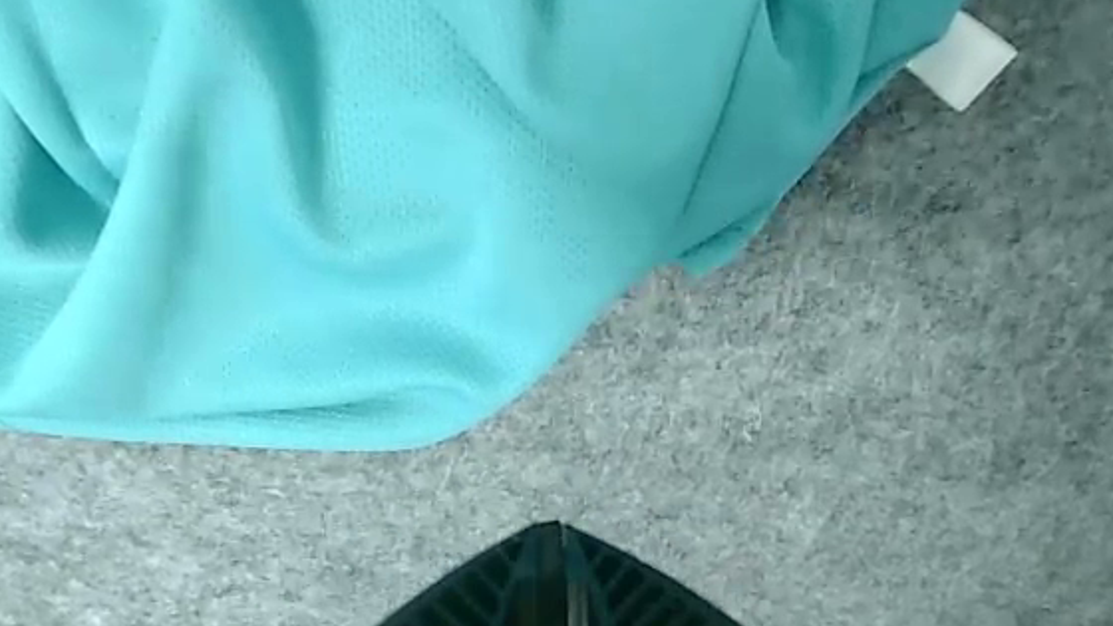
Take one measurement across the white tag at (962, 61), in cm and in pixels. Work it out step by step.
Physical size: about 1.1 cm
Opposite edges: (941, 40), (988, 85)
Apparent size = sqrt((988 - 941)^2 + (85 - 40)^2) = 65 px
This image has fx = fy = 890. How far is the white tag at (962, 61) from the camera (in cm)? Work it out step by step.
Distance = focal length * physical size / apparent size = 890 * 1.1 / 65 = 15.1 cm
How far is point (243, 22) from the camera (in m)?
0.125
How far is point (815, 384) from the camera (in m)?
0.190
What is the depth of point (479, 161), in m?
0.144
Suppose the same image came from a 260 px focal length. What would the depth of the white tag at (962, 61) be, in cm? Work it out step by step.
Distance = focal length * physical size / apparent size = 260 * 1.1 / 65 = 4.4 cm
